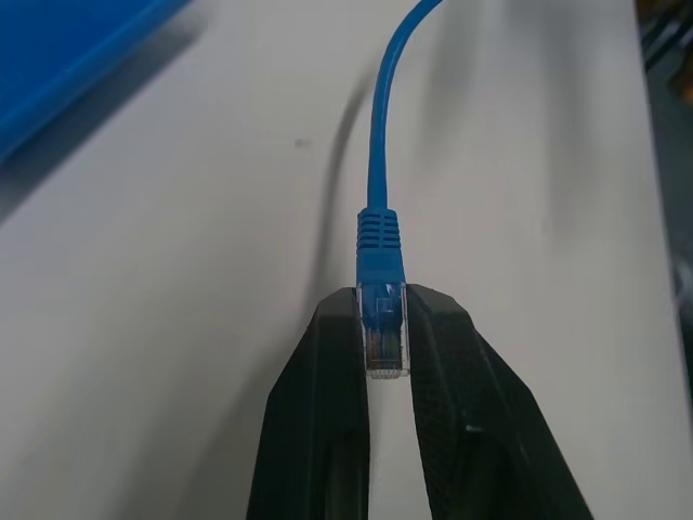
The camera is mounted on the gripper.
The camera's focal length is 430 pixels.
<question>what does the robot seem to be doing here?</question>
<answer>gripping a network cable's connector</answer>
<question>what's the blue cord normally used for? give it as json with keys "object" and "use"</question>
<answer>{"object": "ethernet cable", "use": "connecting devices like computers and routers to a wired network"}</answer>
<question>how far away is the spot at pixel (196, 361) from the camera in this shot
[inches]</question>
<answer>About 4.6 inches.</answer>
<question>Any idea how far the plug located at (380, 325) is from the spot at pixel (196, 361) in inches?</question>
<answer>About 2.1 inches.</answer>
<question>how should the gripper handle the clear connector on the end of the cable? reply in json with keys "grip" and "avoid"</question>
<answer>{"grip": "hold it gently but firmly by its sides, keeping it straight", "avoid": "squeezing too hard, bending the locking tab or yanking on the cord"}</answer>
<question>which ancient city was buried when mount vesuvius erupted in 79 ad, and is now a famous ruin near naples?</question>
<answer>pompeii</answer>
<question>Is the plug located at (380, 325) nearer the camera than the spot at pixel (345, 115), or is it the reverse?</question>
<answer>The plug located at (380, 325).</answer>
